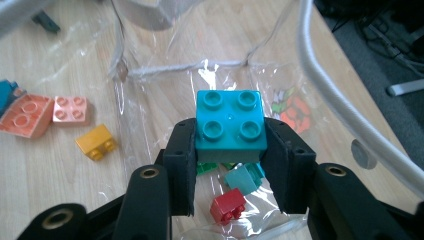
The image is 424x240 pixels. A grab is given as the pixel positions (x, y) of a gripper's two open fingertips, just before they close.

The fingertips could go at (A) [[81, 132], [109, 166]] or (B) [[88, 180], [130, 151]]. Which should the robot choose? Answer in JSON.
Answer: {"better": "A", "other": "slips"}

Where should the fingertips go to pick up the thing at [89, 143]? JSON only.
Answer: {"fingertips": [[66, 168], [129, 124]]}

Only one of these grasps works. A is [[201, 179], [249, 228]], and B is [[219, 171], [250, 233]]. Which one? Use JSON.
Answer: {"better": "A", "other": "blocked"}

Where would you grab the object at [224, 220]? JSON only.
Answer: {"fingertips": [[225, 179], [225, 234]]}

